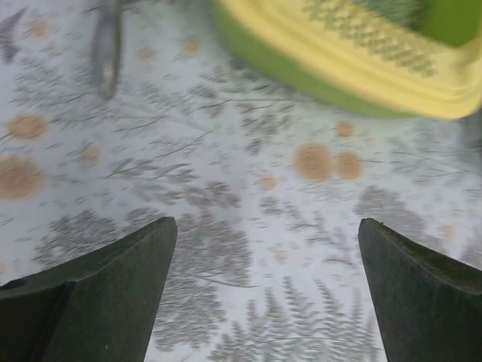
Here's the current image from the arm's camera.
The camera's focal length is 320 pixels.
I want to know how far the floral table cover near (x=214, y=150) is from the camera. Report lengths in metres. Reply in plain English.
Its depth is about 0.281 m.
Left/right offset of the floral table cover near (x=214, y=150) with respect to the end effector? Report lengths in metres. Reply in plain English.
0.049 m left, more or less.
